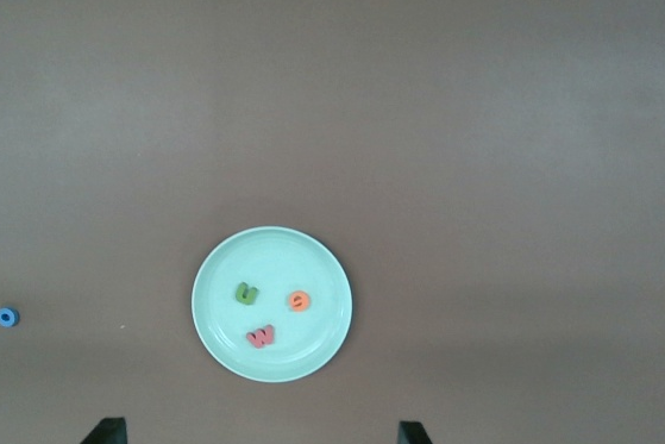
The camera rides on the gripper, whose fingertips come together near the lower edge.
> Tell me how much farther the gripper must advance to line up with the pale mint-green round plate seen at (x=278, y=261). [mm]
417
